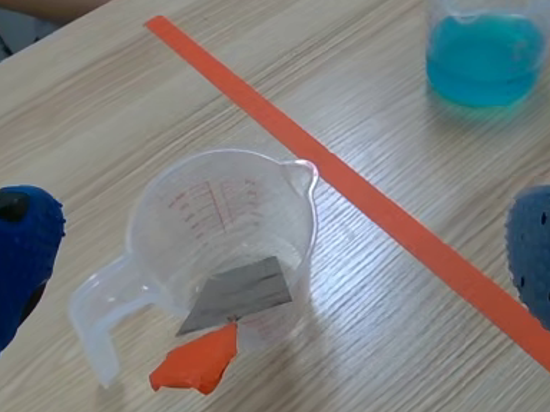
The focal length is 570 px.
**Question:** Does the camera see the spot at (411, 83) from a shorter distance than the spot at (471, 302)? True or false?
**Answer:** False

**Question:** Does the camera see the blade seen at (234, 296) from a shorter distance than the spot at (400, 26)? True or false?
**Answer:** True

**Question:** Does the camera see the spot at (364, 160) from a shorter distance than the spot at (411, 406)? True or false?
**Answer:** False

**Question:** How far is the blade seen at (234, 296) to the spot at (400, 26)? Use millimeters. Number only.
**Answer:** 308

**Question:** What's the camera's distance to the spot at (132, 126)? Use millimeters. Number only.
**Answer:** 442

**Question:** Need depth of the spot at (113, 155) from the camera. Use millimeters. Number only.
**Answer:** 426

**Question:** From the spot at (471, 302), how far is the spot at (411, 83)? Use millimeters. Number only.
**Answer:** 181

